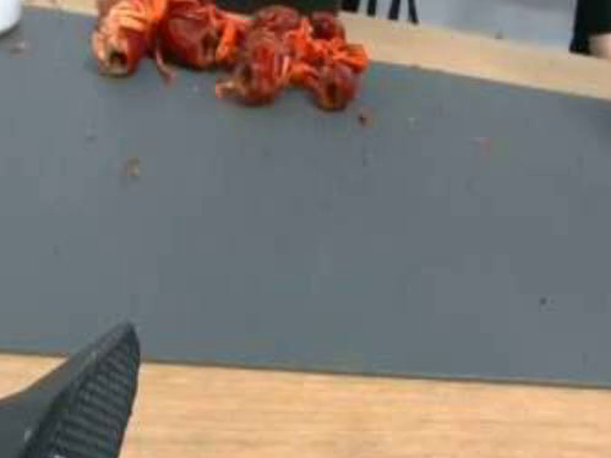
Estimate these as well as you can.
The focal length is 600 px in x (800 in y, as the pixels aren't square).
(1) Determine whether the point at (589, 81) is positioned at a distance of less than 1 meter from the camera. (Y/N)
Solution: Y
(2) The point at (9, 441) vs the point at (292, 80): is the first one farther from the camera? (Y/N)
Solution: N
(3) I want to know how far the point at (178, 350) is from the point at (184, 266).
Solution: 0.046 meters
